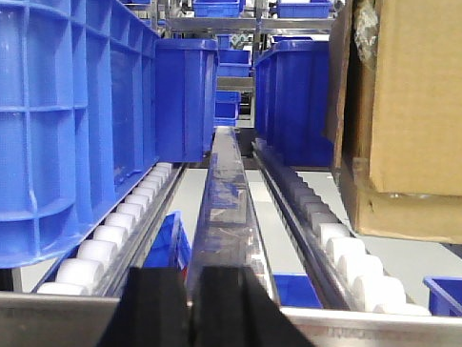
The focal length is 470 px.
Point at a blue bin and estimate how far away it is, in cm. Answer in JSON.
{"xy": [186, 62], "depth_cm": 63.8}
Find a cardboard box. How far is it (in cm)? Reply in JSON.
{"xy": [411, 114], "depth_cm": 32.1}
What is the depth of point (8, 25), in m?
0.229
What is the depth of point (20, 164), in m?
0.248
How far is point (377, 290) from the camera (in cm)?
28.6
